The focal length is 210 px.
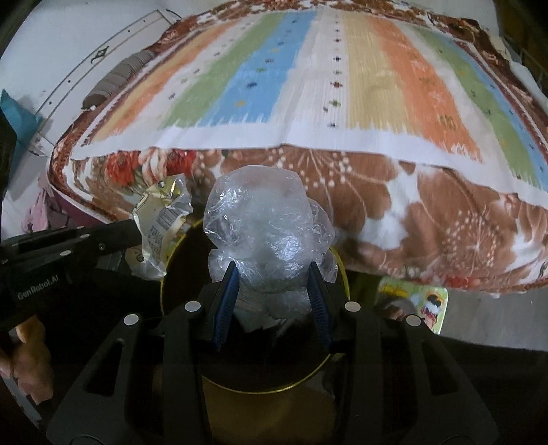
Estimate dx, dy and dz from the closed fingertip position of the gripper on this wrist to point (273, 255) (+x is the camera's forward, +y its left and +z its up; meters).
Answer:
(-0.025, 0.000, 0.017)

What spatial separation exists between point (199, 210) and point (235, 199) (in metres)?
0.231

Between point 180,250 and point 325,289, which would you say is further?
point 180,250

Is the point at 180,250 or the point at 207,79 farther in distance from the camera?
the point at 207,79

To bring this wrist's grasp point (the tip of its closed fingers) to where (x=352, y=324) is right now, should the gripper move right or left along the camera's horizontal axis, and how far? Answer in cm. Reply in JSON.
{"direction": "right", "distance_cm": 2.9}

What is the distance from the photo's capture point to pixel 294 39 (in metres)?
0.400

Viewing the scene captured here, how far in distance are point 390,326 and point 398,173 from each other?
18.1 cm

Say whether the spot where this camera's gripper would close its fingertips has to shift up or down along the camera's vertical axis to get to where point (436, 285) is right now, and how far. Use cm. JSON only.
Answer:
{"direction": "down", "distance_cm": 9.5}

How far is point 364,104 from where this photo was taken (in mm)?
244

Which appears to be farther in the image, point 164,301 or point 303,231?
point 164,301

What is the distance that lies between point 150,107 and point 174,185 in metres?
0.387

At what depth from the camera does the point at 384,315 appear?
1.216 feet

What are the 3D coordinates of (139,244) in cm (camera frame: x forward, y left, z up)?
(12.6, 9.3, -2.0)

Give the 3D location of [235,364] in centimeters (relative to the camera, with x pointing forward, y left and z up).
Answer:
(24.9, 5.3, -21.5)

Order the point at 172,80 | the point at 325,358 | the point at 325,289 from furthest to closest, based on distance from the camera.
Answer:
1. the point at 172,80
2. the point at 325,358
3. the point at 325,289

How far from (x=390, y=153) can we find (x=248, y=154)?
167 mm

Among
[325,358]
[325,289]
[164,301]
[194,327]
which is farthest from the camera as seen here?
[164,301]

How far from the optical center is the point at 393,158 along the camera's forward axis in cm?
19.7

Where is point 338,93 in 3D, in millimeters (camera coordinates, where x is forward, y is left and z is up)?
(264, -100, 183)

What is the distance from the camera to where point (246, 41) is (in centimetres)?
45.2

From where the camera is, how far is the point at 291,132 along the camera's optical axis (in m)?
0.239

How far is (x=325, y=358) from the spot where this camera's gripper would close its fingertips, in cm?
14.4

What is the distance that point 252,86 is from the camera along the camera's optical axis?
314 mm

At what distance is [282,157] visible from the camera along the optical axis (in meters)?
0.232

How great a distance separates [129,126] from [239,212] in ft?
1.431

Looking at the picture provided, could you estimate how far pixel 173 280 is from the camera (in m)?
0.274

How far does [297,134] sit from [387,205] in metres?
0.131
